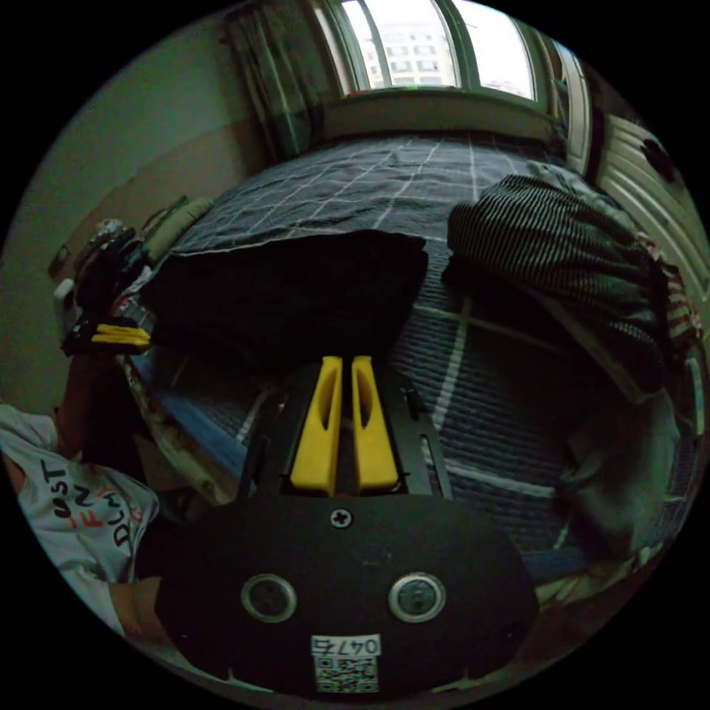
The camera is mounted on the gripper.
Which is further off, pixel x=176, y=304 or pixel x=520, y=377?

pixel x=176, y=304

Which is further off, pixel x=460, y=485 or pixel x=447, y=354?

pixel x=447, y=354

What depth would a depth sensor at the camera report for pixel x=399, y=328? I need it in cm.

~27.1 cm

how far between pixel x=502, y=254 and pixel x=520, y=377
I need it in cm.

~15.3 cm

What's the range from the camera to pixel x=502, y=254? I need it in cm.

~20.2 cm

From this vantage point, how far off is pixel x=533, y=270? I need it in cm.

~17.7 cm

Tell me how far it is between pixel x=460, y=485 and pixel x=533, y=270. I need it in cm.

~25.2 cm

